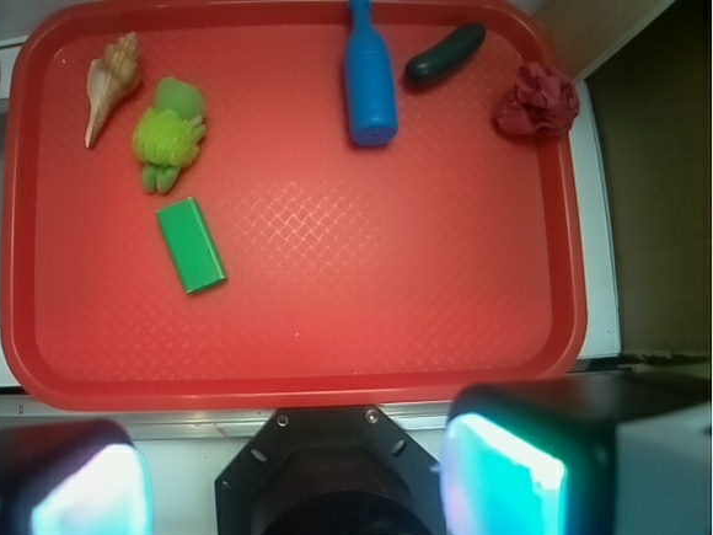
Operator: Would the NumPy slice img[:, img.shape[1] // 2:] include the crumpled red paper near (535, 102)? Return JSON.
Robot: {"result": "yes"}
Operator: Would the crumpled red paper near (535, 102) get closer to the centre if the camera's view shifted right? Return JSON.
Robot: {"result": "yes"}
